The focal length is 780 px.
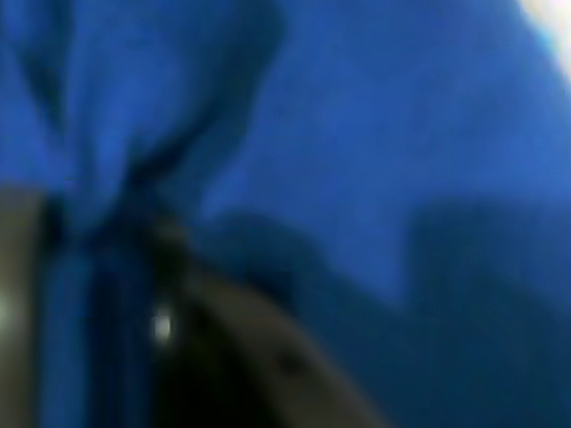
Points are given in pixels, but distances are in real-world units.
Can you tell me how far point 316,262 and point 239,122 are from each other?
0.115ft

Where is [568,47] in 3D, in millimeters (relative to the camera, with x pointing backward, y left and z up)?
(-200, -59, 36)

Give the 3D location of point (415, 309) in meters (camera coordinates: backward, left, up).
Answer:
(-0.180, -0.026, -0.021)

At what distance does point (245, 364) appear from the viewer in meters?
0.08

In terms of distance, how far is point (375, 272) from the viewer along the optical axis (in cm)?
17.7

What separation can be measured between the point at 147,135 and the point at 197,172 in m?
0.01

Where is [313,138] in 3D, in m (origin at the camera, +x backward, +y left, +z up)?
(-0.182, -0.005, 0.016)

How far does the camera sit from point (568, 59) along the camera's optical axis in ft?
0.66

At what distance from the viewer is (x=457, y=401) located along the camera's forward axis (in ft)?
0.59

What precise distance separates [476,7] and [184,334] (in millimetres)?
126

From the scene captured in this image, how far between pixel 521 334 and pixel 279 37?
0.09m

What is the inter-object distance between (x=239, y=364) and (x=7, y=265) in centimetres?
2.9

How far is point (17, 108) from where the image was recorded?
170 millimetres

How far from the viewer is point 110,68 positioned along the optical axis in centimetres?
17.4

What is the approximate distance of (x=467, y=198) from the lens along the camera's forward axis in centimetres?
18.9

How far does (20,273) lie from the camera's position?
0.286 feet

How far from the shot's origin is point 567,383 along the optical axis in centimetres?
19.0
